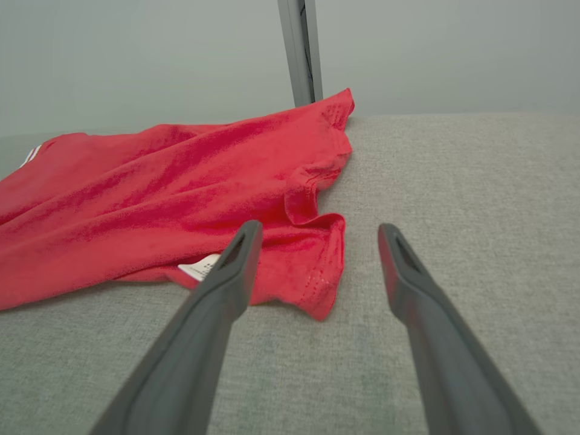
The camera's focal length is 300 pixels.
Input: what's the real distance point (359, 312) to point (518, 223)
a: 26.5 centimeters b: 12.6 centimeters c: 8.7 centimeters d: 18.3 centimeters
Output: b
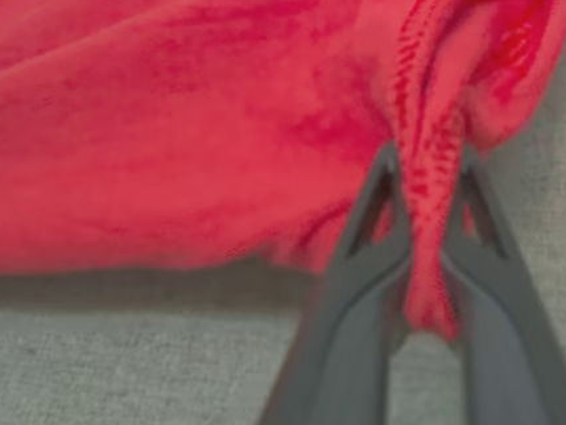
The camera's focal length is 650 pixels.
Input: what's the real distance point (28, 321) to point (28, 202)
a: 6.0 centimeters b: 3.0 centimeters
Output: b
